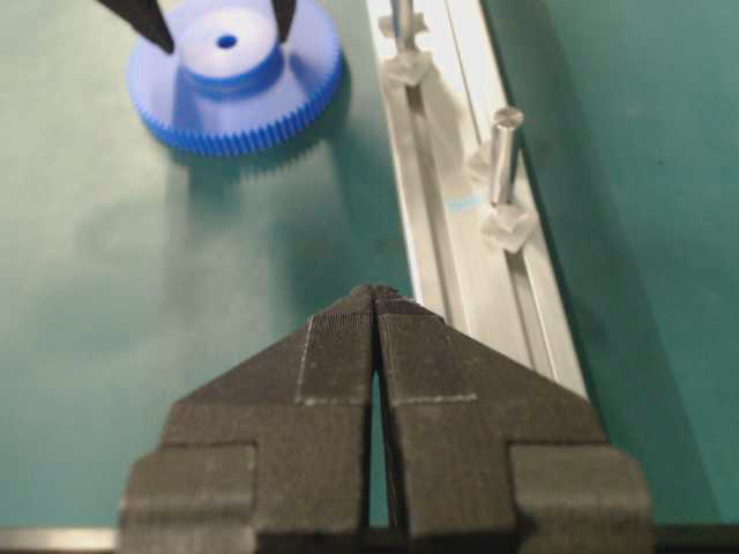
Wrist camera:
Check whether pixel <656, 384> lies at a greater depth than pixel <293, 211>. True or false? false
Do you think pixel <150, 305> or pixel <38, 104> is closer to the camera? Pixel <150, 305> is closer to the camera.
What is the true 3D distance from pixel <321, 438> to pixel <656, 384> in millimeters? I get 264 mm.
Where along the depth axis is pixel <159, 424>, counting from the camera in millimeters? About 329 mm from the camera.
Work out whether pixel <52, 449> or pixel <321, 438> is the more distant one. The farther one is pixel <52, 449>.
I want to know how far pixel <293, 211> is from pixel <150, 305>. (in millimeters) Somewhere around 84 mm.
